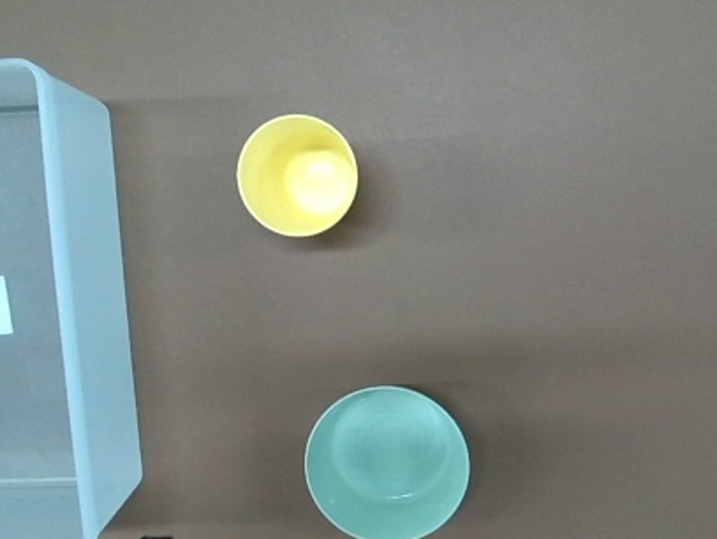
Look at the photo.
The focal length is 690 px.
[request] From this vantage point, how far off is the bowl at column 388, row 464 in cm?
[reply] 53.2 centimetres
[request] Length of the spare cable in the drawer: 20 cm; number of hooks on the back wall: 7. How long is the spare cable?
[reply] The spare cable is 20 cm long.
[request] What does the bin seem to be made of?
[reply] The bin seems to be made of plastic.
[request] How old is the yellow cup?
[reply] I can't tell the yellow cup's age from the photo.
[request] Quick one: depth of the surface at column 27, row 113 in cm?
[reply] 53.9 centimetres
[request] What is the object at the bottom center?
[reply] It is a round green bowl.
